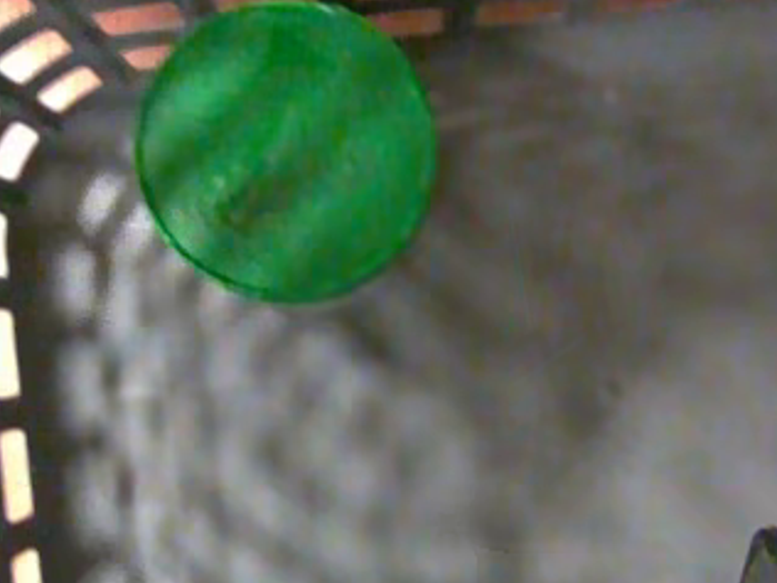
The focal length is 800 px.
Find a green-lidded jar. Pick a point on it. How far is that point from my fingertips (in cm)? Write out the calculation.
Where the fingertips would meet: pixel (346, 582), depth ≈ 9.5 cm
Green-lidded jar: pixel (283, 146), depth ≈ 16.8 cm
Ahead = object depth - fingertip depth = 16.8 - 9.5 = 7.3 cm
Right of the fingertips ≈ -1.4 cm
Down from the fingertips ≈ -6.6 cm
Total distance = √(ahead² + right² + down²) = √(7.3² + (-1.4)² + (-6.6)²) = 9.9 cm
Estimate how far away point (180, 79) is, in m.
0.169
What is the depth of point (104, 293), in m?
0.251
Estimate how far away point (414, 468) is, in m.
0.247
